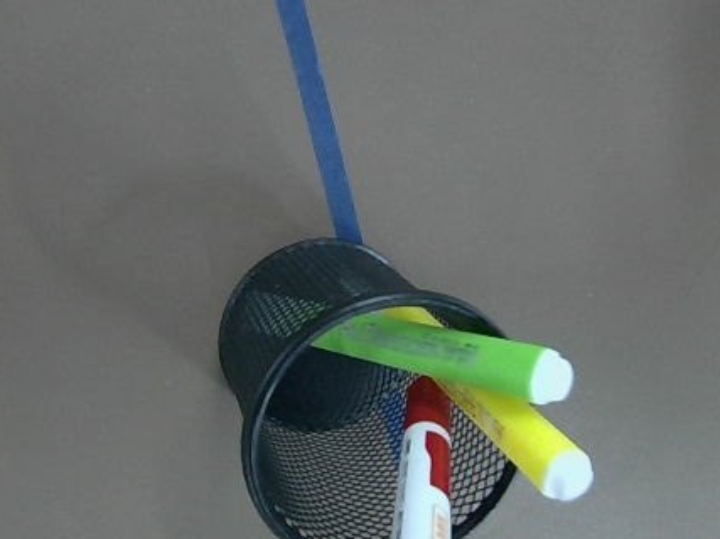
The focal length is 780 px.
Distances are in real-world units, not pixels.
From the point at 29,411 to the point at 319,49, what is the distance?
17.6cm

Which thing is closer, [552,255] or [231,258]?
[231,258]

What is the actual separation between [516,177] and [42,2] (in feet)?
0.62

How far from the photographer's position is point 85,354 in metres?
0.29

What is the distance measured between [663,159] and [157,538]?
0.27m

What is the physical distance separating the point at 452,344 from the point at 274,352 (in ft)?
0.19

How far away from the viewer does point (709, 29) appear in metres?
0.34

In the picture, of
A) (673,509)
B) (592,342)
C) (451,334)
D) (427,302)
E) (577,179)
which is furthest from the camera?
(673,509)

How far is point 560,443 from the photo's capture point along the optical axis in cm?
17.3

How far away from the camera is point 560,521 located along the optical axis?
0.38 m

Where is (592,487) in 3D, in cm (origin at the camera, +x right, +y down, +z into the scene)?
(11.3, 10.6, 37.7)

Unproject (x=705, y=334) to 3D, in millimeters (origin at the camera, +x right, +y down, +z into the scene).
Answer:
(164, 31, 373)

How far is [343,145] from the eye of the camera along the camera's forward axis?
0.994ft

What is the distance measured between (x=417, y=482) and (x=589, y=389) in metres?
0.19

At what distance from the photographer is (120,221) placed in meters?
0.29

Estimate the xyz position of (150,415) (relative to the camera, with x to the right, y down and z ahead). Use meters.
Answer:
(-0.083, 0.058, 0.306)

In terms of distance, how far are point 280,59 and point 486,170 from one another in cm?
9.5

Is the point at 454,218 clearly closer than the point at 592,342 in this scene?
Yes

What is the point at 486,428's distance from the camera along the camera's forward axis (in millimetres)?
193

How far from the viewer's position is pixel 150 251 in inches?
11.48

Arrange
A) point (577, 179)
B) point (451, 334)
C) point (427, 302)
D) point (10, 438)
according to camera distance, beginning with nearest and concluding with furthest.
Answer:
point (451, 334), point (427, 302), point (10, 438), point (577, 179)

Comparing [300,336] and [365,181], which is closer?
[300,336]

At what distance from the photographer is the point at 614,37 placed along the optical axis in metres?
0.32
